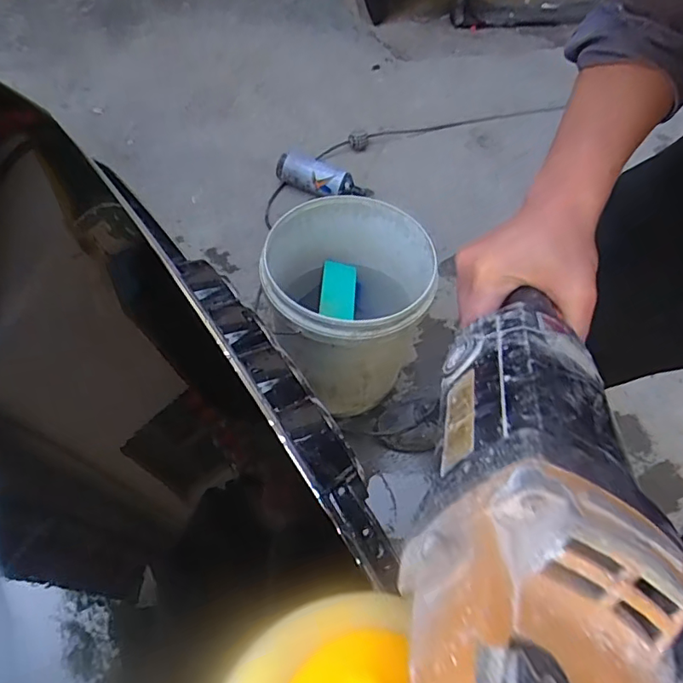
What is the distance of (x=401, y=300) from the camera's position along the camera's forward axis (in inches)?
46.29

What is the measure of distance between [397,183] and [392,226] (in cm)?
78.8

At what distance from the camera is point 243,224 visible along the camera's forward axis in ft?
5.269

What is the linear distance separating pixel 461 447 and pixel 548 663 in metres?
0.093

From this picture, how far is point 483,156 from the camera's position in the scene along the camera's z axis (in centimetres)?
204.7

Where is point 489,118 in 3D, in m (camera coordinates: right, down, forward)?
(0.606, -0.914, 2.193)

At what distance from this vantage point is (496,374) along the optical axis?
26.0 centimetres

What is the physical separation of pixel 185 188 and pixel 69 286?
59.1cm

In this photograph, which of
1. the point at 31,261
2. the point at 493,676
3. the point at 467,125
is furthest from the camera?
the point at 467,125

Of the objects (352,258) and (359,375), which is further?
(352,258)

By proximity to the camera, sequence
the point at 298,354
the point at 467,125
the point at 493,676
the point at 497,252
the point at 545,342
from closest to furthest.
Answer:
1. the point at 493,676
2. the point at 545,342
3. the point at 497,252
4. the point at 298,354
5. the point at 467,125

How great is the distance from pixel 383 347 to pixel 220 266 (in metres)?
0.646

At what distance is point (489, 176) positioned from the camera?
1.973 m

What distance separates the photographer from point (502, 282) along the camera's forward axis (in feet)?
1.179

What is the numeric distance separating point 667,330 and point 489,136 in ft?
5.679

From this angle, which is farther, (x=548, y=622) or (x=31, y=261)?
(x=31, y=261)

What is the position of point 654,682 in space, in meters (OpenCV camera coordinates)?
(0.101, 0.110, 0.173)

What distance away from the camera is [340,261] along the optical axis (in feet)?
3.895

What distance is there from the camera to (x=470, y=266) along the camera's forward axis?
374mm

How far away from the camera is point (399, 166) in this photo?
189.5cm

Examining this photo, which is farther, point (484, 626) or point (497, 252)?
point (497, 252)

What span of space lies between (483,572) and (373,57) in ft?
9.026

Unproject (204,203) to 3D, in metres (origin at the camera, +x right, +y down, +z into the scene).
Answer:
(-0.425, -0.430, 1.659)
